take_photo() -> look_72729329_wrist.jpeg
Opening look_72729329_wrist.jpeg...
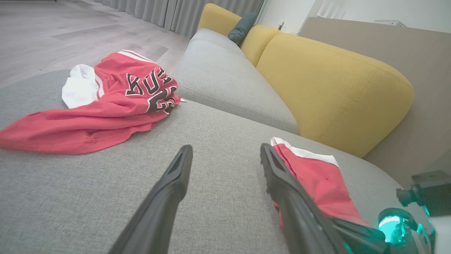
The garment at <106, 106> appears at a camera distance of two hundred twenty-seven millimetres.
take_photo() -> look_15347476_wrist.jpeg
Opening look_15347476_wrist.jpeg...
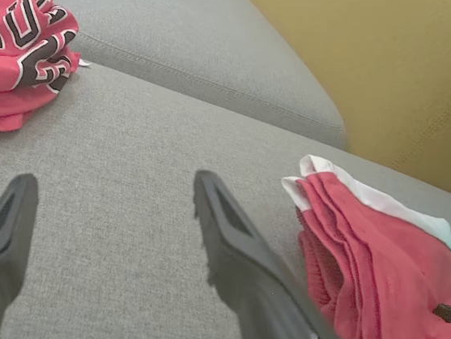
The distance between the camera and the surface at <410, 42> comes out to seven hundred eighty-one millimetres.
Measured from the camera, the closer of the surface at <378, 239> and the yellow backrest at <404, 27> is the surface at <378, 239>.
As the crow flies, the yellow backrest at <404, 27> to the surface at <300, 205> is six hundred sixty millimetres.
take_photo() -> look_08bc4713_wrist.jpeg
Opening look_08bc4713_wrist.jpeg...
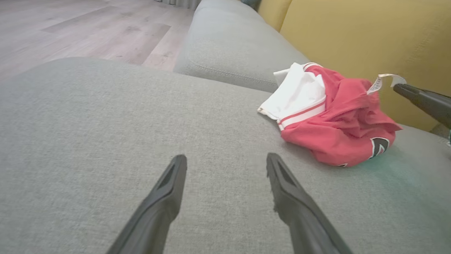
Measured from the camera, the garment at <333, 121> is two hundred sixty-seven millimetres away.
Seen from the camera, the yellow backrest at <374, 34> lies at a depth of six hundred sixty-two millimetres.
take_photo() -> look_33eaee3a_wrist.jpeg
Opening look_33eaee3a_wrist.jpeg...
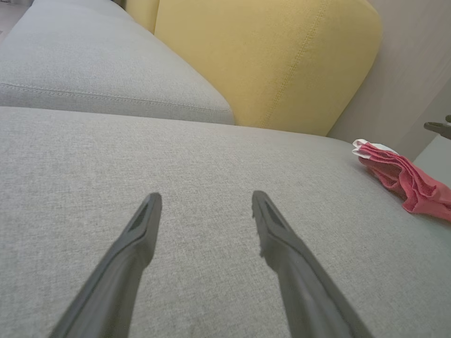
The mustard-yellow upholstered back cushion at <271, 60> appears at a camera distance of five hundred ninety-one millimetres.
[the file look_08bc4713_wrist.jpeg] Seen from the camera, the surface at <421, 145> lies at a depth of four hundred five millimetres.
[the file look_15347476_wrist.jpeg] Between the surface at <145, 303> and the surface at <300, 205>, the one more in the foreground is the surface at <145, 303>.
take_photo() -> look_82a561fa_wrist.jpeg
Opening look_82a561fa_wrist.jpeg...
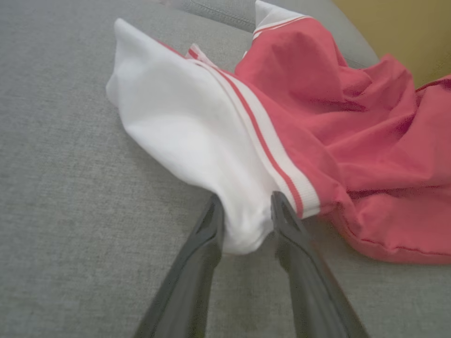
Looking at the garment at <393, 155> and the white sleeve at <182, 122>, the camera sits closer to the white sleeve.
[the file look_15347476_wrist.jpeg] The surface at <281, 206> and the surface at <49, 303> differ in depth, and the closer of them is the surface at <49, 303>.
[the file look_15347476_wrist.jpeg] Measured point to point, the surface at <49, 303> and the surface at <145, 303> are fifty-one millimetres apart.
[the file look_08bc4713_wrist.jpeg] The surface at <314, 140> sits two hundred fifty millimetres from the camera.
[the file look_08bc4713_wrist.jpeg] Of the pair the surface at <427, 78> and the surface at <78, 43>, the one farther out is the surface at <78, 43>.
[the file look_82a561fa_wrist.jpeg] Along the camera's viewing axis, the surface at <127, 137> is one hundred fifty millimetres out.
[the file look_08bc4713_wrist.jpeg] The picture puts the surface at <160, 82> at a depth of three hundred fifty-five millimetres.
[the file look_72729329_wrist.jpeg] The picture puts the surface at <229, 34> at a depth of two thousand two hundred seventy-six millimetres.
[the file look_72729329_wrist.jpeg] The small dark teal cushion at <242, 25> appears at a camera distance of two thousand one hundred eighty-nine millimetres.
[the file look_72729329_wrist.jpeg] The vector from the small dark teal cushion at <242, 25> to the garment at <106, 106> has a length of two thousand four hundred twenty-three millimetres.
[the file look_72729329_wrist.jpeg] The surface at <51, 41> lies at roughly one thousand one hundred sixty-five millimetres from the camera.
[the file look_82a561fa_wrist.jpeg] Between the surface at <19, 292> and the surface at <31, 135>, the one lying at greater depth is the surface at <31, 135>.
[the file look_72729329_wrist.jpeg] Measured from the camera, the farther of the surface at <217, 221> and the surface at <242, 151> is the surface at <242, 151>.
